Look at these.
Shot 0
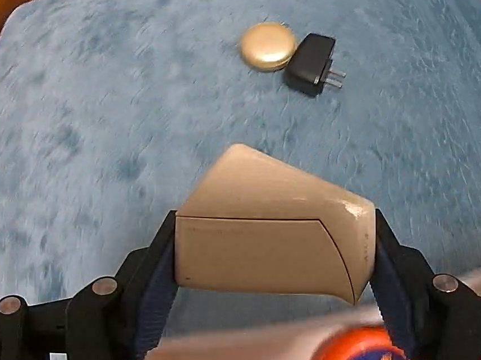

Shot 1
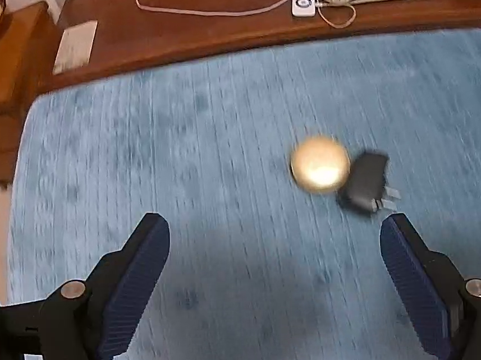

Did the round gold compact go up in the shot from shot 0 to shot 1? No
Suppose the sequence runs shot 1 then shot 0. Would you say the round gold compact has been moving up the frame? Yes
